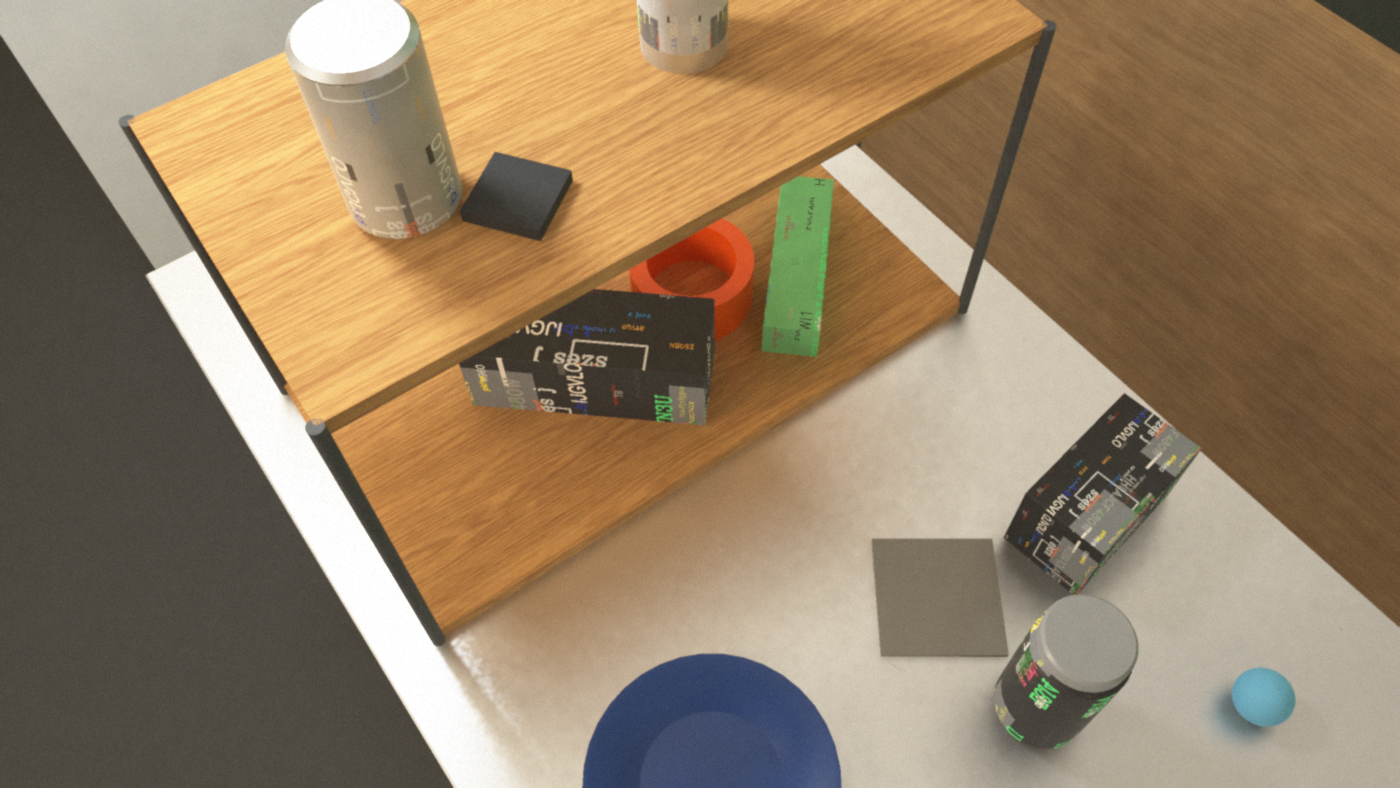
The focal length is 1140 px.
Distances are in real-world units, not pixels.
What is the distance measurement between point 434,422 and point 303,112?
0.300m

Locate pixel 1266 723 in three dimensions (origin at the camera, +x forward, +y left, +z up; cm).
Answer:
(77.9, -38.8, -22.6)

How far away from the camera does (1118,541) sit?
0.809 meters

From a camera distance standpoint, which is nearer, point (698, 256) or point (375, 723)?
point (698, 256)

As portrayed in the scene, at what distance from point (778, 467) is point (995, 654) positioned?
21.9 cm

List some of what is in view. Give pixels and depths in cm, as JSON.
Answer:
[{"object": "box", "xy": [605, 359], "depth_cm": 87.0}, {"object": "can", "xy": [377, 114], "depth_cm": 56.5}]

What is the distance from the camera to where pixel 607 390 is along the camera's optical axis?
89.3cm

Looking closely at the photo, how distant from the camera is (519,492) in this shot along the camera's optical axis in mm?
892

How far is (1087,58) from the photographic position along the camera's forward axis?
1212 millimetres

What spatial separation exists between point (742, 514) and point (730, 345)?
154 mm

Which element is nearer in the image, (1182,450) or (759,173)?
(759,173)

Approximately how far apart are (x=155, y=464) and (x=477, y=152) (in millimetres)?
1394

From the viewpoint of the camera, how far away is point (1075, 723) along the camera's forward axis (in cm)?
73.8

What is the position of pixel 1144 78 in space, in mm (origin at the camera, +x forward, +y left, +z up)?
(1162, -455, 323)

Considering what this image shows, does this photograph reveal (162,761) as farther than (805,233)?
Yes

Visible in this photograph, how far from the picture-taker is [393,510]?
2.903ft

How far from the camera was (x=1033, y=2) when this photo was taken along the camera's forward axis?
4.050ft

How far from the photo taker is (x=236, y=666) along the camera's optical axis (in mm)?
1650
